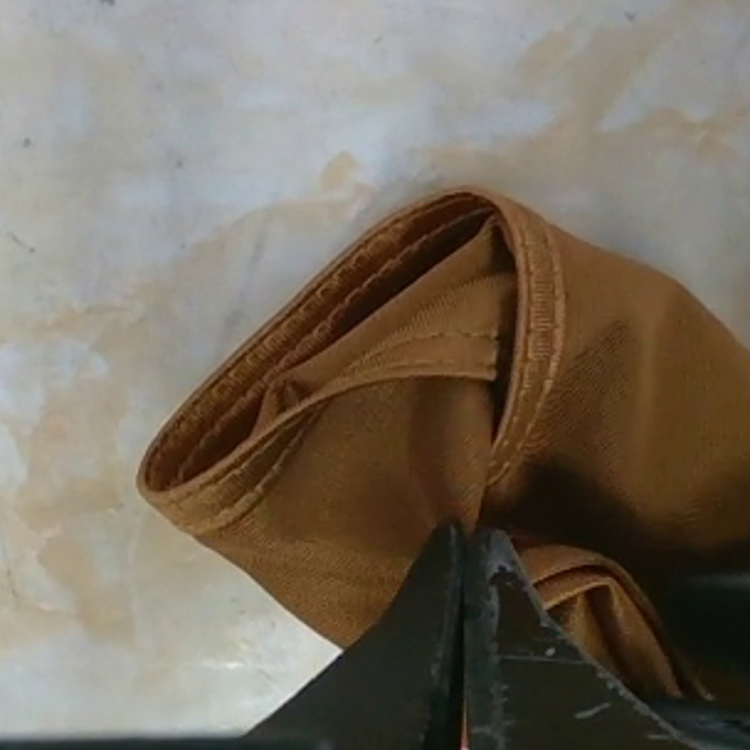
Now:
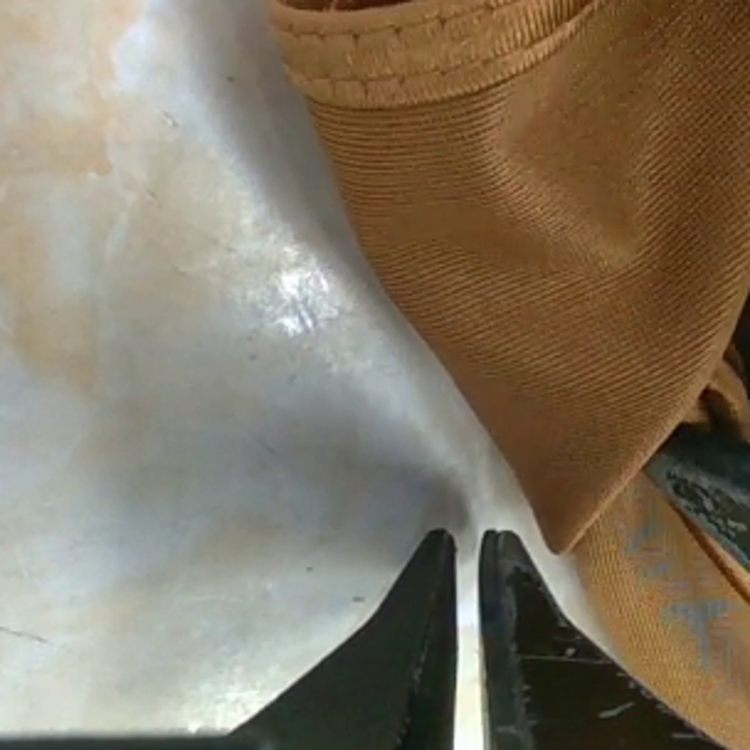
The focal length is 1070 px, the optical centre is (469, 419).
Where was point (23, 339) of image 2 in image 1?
[84, 615]
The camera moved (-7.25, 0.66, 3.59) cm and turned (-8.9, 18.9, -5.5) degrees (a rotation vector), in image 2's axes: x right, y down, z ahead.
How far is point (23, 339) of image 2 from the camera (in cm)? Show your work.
In image 1: (84, 615)
Lens distortion: small
Without the rotation = (84, 615) rotated by (8.9, -18.9, 5.5) degrees = (-391, 404)
Shift in x = -391 − 23 = -414 px
Pixels from centre = -391 − 469 = -860 px
Depth = (focal length × move right − pixels from centre × move ahead) ÷ shift = (1070 × (-7.25) − (-860) × 3.59) ÷ (-414) = (-7757.5 − (-3087.4)) ÷ (-414) = -4670.1 ÷ (-414) = 11.3 cm
